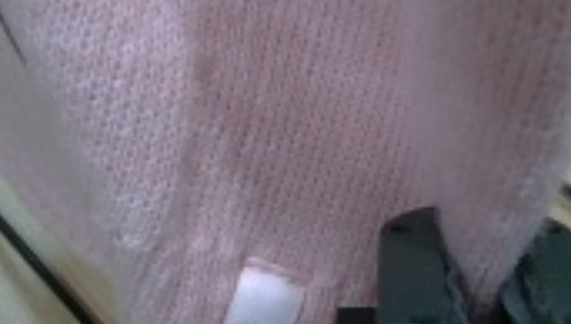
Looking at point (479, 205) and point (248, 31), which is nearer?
point (479, 205)

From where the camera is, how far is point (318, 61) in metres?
0.114

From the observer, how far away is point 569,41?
0.077 m

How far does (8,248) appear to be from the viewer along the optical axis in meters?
0.244

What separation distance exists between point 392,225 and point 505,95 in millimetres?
31

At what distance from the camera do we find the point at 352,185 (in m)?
0.122

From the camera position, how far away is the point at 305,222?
13.1cm

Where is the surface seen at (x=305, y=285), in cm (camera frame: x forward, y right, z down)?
(13.6, 0.4, 2.3)

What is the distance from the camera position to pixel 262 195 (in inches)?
5.21

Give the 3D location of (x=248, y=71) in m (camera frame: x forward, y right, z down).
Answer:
(0.121, -0.005, -0.014)

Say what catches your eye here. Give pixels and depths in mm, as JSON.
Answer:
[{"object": "pink hat", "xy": [322, 75], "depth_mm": 115}]

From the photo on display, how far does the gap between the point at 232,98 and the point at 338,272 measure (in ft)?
0.118

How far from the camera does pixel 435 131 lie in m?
0.097

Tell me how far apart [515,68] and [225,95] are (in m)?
0.056

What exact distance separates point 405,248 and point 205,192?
0.050m

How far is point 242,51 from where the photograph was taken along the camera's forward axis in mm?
119
